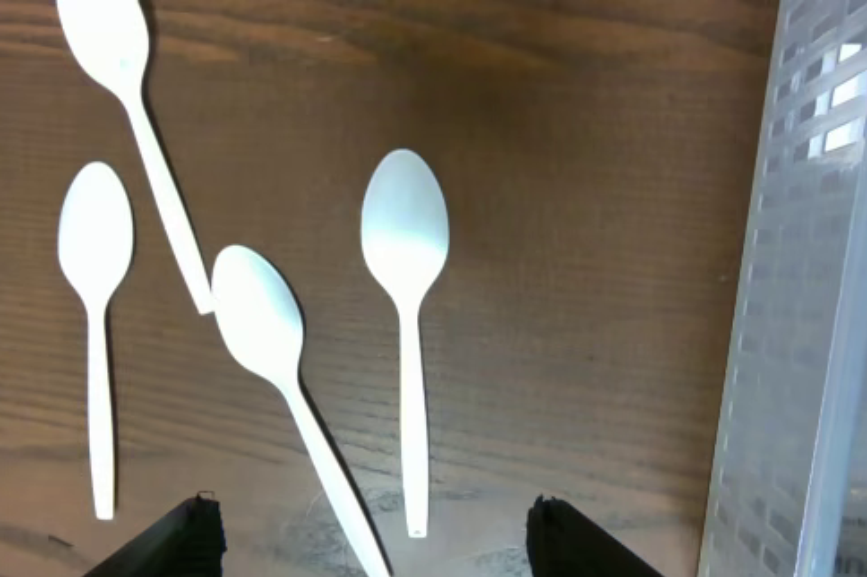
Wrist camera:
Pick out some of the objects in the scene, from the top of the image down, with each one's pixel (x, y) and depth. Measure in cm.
white plastic spoon: [108, 38], 26.0 cm
white plastic spoon: [95, 226], 26.9 cm
white plastic spoon: [405, 228], 25.0 cm

